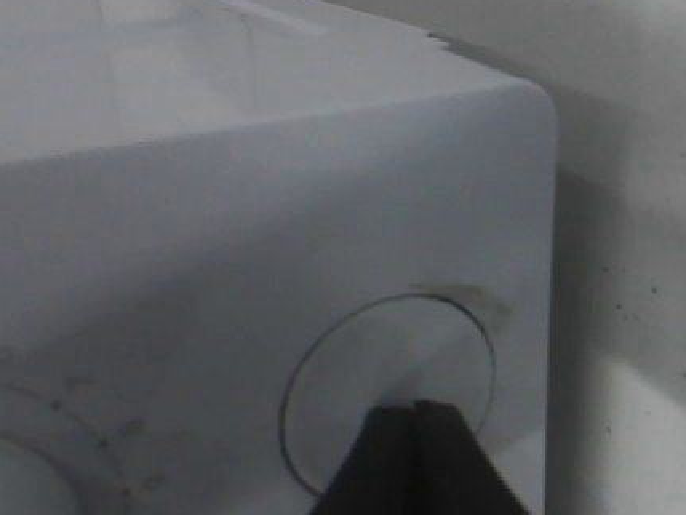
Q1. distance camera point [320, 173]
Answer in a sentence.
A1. From the viewpoint of this photo, point [320, 173] is 108 mm away.

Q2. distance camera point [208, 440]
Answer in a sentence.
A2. From the viewpoint of this photo, point [208, 440] is 114 mm away.

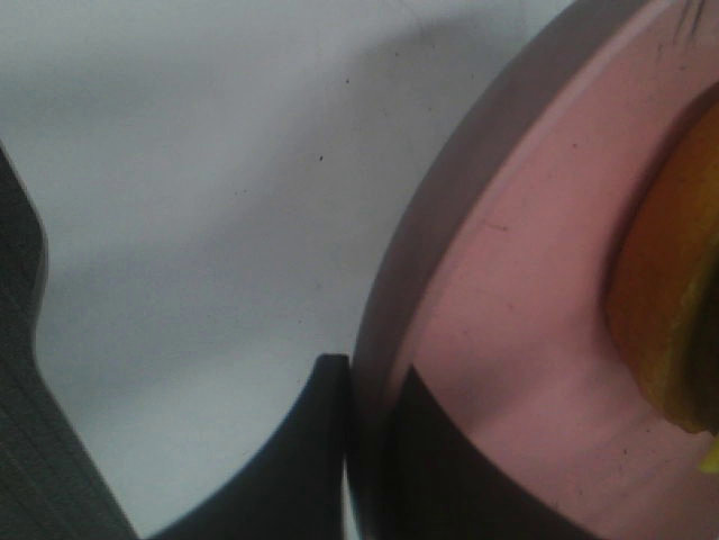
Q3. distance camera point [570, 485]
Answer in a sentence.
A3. From the viewpoint of this photo, point [570, 485] is 144 mm away.

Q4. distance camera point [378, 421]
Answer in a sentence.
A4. From the viewpoint of this photo, point [378, 421] is 94 mm away.

